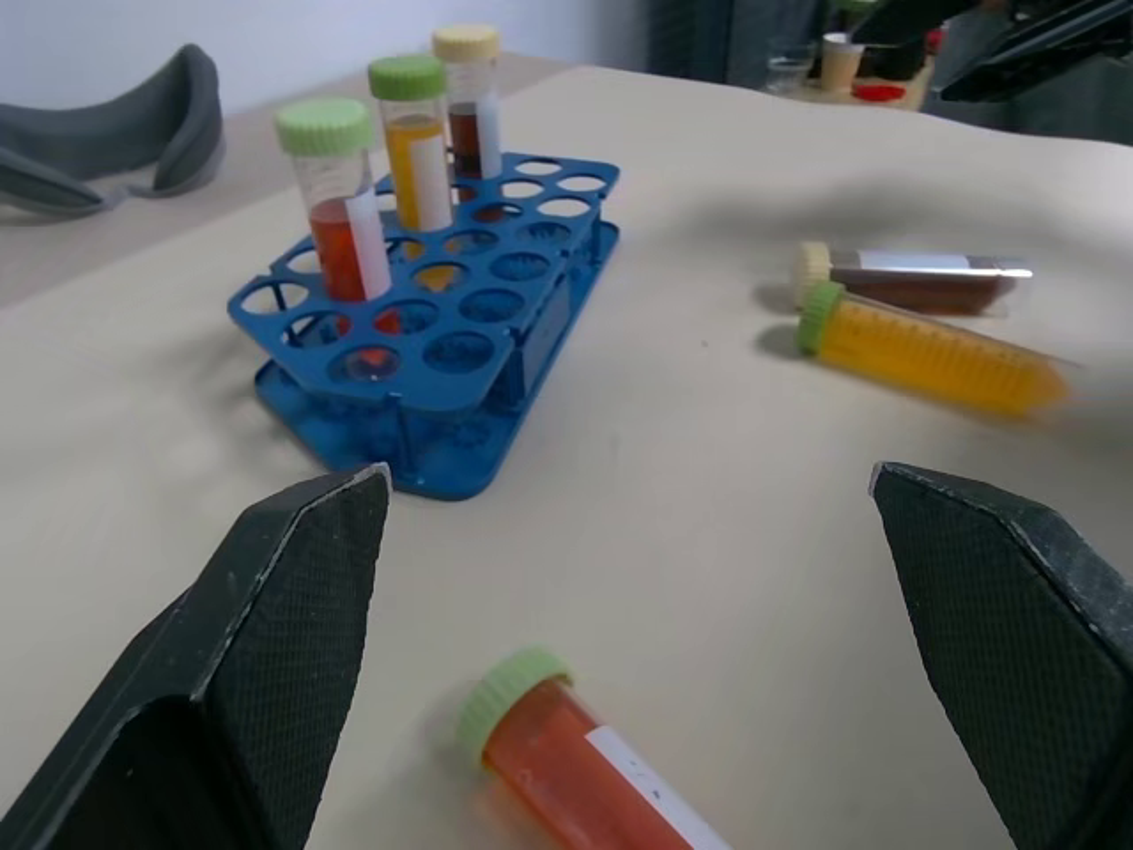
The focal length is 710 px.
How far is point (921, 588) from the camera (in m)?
0.086
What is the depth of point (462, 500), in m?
0.268
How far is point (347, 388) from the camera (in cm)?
25.5
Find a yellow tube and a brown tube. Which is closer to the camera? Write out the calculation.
Yellow tube: pixel (894, 346), depth ~ 31.0 cm
Brown tube: pixel (939, 284), depth ~ 35.1 cm
Comparison: 31.0 < 35.1
Answer: yellow tube
